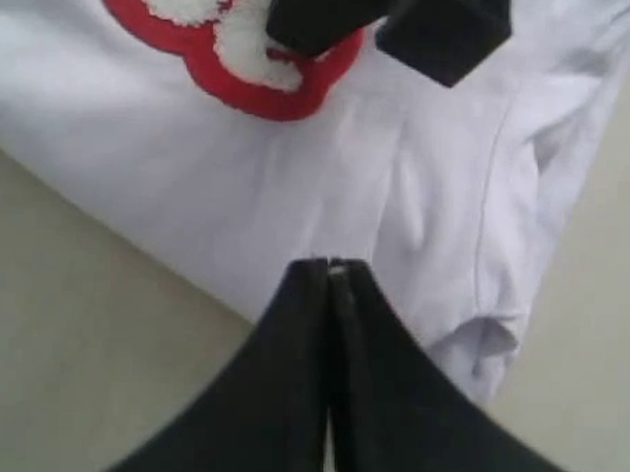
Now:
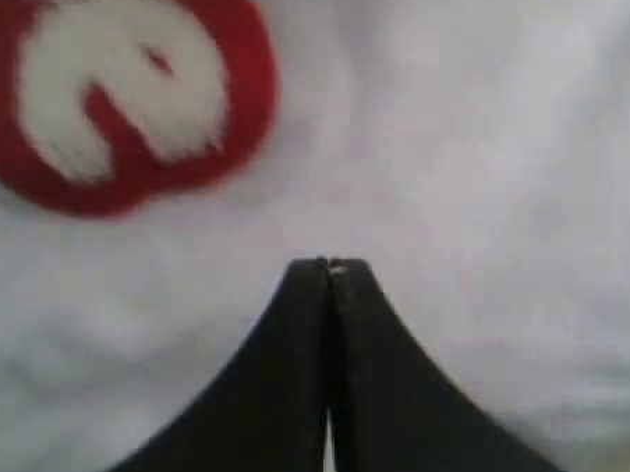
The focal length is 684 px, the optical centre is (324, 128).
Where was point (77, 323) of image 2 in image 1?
out of view
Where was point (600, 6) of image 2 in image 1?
hidden
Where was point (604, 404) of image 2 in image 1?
out of view
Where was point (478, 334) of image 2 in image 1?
out of view
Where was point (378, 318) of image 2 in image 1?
on the gripper
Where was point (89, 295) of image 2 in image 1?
out of view
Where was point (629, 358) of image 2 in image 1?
out of view
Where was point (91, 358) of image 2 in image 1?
out of view
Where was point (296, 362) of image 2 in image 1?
on the gripper
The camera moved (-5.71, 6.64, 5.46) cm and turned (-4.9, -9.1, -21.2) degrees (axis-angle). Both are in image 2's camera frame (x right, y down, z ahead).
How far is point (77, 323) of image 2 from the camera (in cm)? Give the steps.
Same point in image 1: out of view, so can't triangulate
Depth by eye ≈ 14.6 cm
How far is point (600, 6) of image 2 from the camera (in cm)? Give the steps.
Same point in image 1: hidden, so can't triangulate
Depth by eye ≈ 16.1 cm
